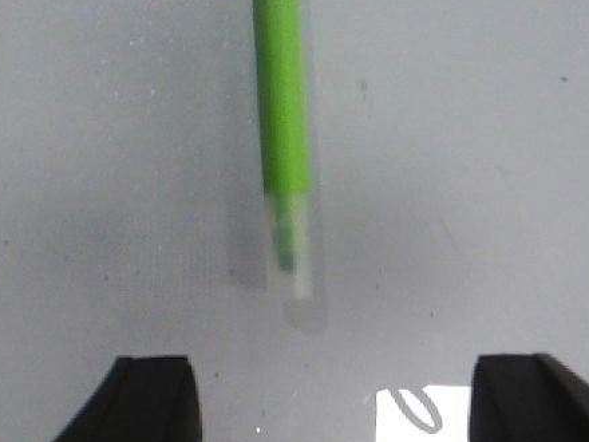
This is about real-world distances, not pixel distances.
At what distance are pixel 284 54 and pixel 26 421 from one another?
0.520ft

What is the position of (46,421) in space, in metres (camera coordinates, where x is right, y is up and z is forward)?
(-0.087, -0.071, 0.237)

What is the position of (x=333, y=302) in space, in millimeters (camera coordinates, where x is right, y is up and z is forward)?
(14, -29, 236)

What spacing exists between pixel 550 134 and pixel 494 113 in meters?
0.022

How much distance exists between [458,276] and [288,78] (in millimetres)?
93

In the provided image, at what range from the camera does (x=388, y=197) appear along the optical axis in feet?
0.779

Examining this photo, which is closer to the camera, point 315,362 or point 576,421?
point 576,421

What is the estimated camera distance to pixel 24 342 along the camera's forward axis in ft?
0.783

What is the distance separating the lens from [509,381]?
0.333ft

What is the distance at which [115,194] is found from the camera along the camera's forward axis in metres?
0.241

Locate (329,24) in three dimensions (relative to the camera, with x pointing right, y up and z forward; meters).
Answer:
(0.013, 0.072, 0.242)

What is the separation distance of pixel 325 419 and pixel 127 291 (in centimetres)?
8.4

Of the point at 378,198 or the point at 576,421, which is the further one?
the point at 378,198

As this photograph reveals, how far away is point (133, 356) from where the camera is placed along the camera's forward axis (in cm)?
23.7

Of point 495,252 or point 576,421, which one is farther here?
point 495,252

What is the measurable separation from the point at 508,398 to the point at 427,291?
0.138 metres

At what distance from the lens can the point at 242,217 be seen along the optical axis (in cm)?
23.9

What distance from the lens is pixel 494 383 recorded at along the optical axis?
10.1cm

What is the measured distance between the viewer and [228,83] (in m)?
0.242

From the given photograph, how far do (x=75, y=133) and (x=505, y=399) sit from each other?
0.629 ft

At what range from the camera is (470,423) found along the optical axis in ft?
0.371
